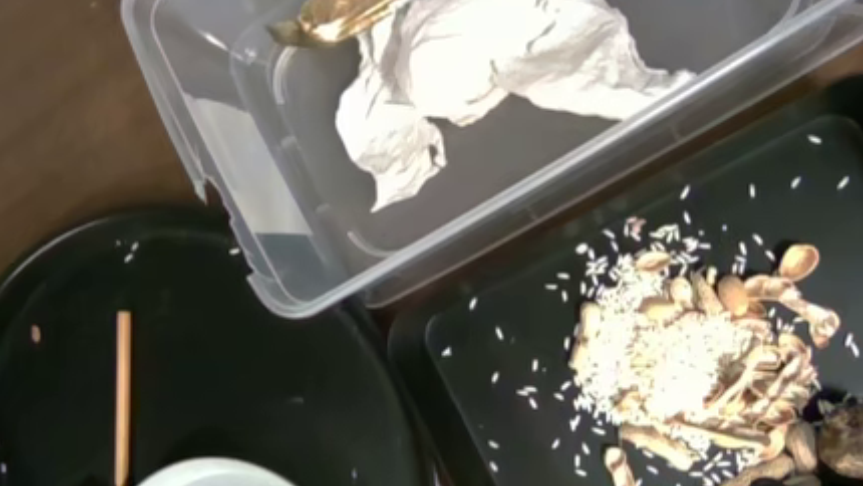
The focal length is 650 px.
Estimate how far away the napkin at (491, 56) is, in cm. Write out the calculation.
Actual size ≈ 16.1 cm
Opposite edges: (336, 125), (608, 6)
Size in the image = sqrt((608 - 336)^2 + (125 - 6)^2) = 297 px
Distance from the camera = focal length * actual size / size in the image = 650 * 16.1 / 297 = 35.2 cm
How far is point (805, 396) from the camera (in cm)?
32.4
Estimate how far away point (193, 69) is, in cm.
33.8
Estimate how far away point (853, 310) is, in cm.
32.2
